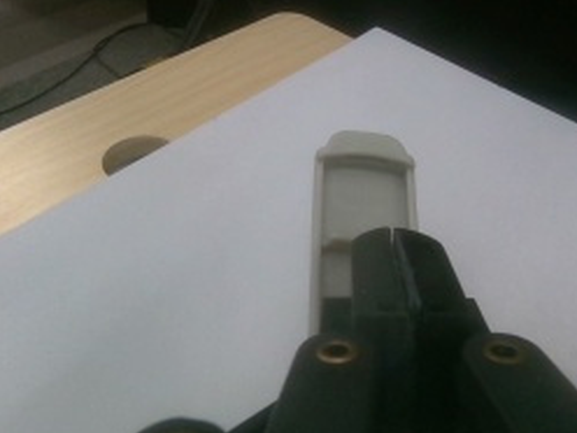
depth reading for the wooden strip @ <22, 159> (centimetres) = 35
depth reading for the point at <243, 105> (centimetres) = 38
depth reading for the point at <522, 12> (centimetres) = 55
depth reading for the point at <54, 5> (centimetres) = 184
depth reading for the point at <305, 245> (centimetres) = 29
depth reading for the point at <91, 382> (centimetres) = 23
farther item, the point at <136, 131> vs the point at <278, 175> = point at <136, 131>
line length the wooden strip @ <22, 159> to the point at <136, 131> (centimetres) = 8
